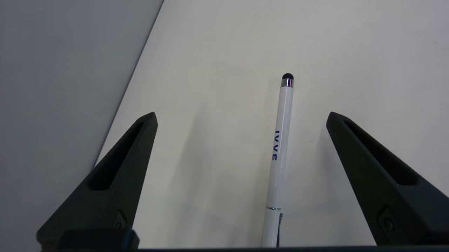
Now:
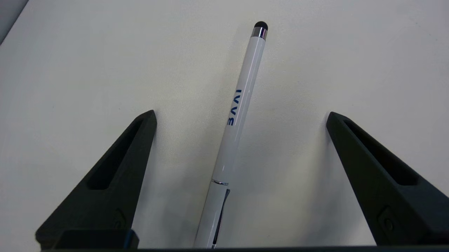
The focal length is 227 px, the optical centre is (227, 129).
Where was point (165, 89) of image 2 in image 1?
[220, 139]
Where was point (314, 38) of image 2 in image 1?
[336, 76]
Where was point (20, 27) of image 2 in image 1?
[124, 112]
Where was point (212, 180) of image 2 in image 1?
[266, 206]
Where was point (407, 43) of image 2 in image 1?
[431, 61]
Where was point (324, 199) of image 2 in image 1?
hidden
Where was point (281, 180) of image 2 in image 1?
[327, 202]
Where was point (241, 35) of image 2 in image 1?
[273, 86]
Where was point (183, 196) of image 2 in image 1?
[246, 223]
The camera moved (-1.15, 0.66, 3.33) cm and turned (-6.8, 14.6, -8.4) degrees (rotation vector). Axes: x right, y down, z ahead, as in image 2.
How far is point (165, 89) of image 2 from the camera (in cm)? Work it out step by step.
Same point in image 1: (220, 139)
Lens distortion: small
With the camera's turn undone = (220, 139) rotated by (6.8, -14.6, 8.4) degrees = (161, 106)
Disparity in y = 106 - 89 = 17 px
Pixels from centre = 106 - 129 = -23 px
Depth = (focal length * move down - pixels from centre * move ahead) / disparity = (227 * 0.66 - (-23) * 3.33) / 17 = (149.82 - (-76.59)) / 17 = 226.41 / 17 = 13.3 cm
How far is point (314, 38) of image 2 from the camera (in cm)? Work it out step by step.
Same point in image 1: (336, 76)
Lens distortion: small
With the camera's turn undone = (336, 76) rotated by (6.8, -14.6, 8.4) degrees = (281, 64)
Disparity in x = 281 - 314 = -33 px
Pixels from centre = 281 - 227 = 54 px
Depth = (focal length * move right - pixels from centre * move ahead) / disparity = (227 * (-1.15) - 54 * 3.33) / (-33) = (-261.05 - 179.82) / (-33) = -440.87 / (-33) = 13.4 cm
